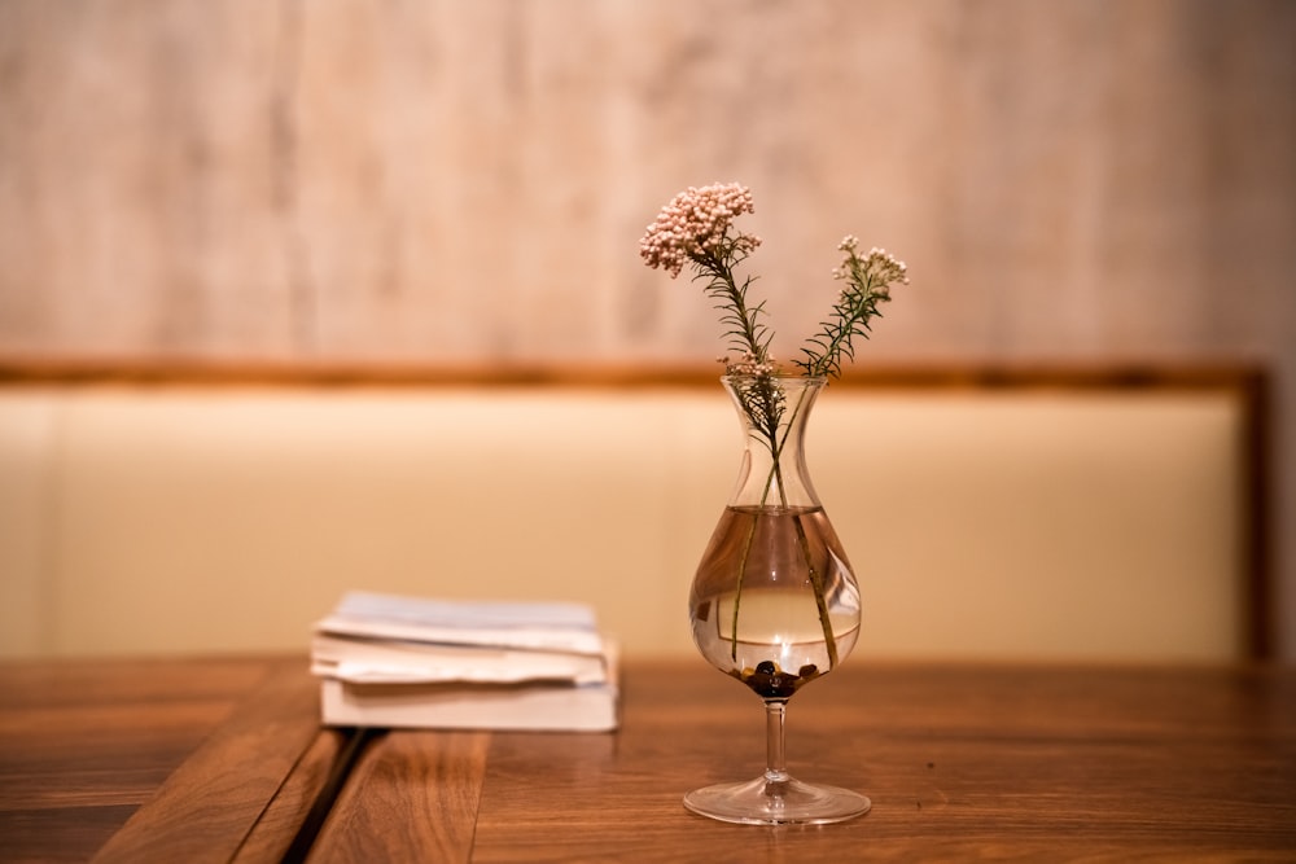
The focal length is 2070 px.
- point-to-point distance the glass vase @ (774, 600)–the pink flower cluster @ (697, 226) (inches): 6.0
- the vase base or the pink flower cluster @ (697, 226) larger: vase base
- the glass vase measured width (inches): 2.6
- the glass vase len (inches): 7.1
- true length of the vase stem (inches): 1.5
